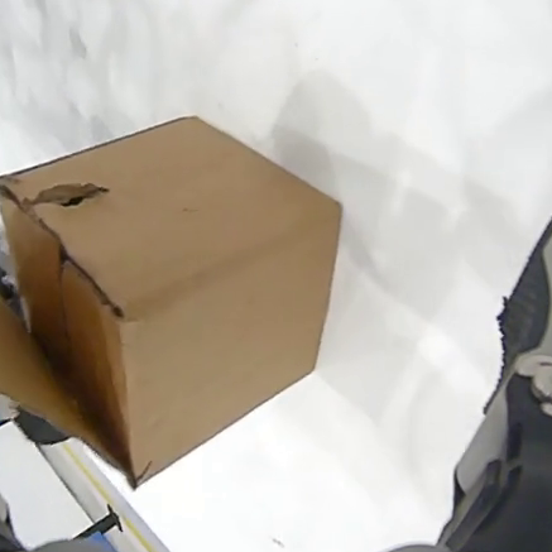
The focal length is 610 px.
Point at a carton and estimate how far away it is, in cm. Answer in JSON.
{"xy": [238, 231], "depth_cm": 17.6}
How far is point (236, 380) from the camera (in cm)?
19.6
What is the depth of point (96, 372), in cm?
17.2
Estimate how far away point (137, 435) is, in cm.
17.2
